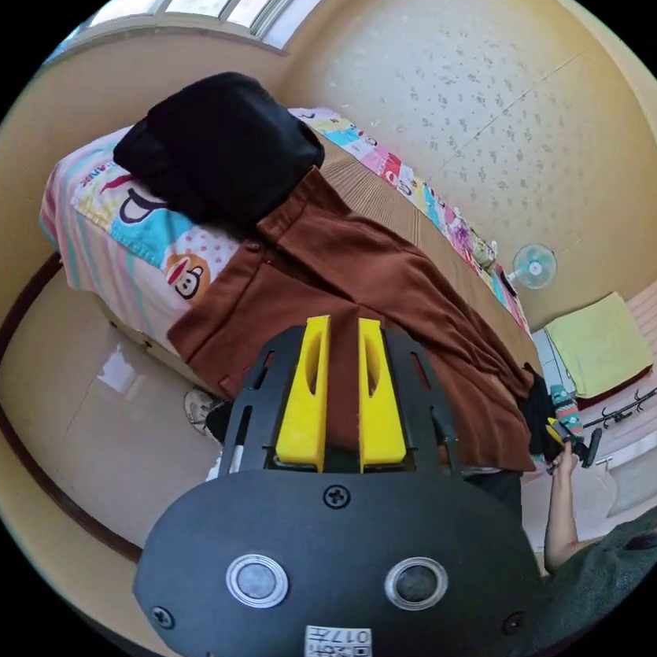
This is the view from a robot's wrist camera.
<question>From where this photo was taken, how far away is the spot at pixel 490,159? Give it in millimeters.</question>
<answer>1126 mm</answer>
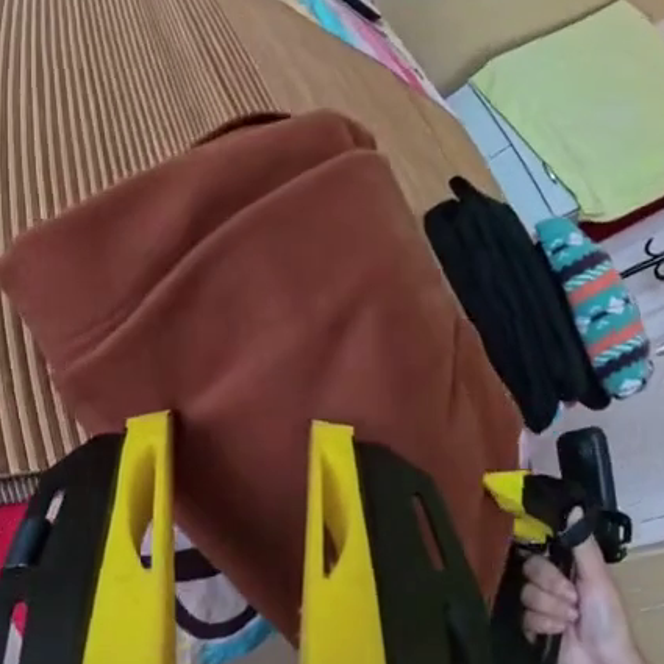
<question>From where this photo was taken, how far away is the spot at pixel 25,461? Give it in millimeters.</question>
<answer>147 mm</answer>
